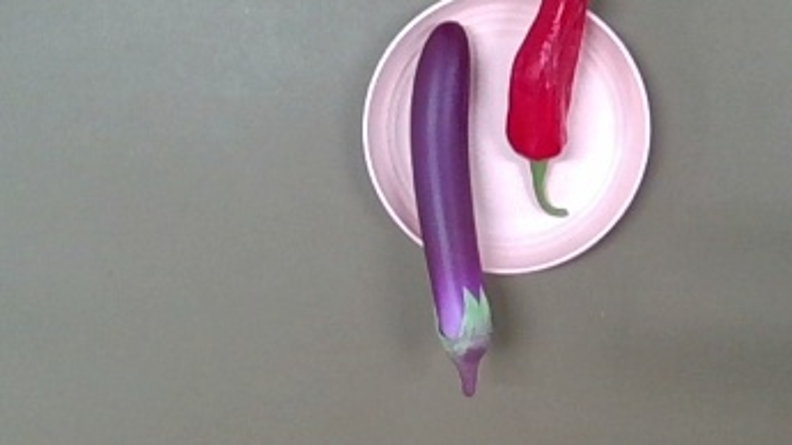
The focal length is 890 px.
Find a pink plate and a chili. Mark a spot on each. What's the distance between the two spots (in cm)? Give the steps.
Pink plate: pixel (611, 147), depth ≈ 62.5 cm
Chili: pixel (547, 79), depth ≈ 58.2 cm
Offset in the image plane ≈ 6.3 cm
Depth offset = 62.5 − 58.2 = 4.3 cm
Distance = √(offset in the image plane² + depth offset²) = √(6.3² + 4.3²) = 7.6 cm
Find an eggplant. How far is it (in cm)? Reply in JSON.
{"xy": [446, 189], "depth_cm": 59.5}
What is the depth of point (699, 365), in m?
0.654
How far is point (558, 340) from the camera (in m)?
0.659
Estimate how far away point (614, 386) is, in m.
0.660
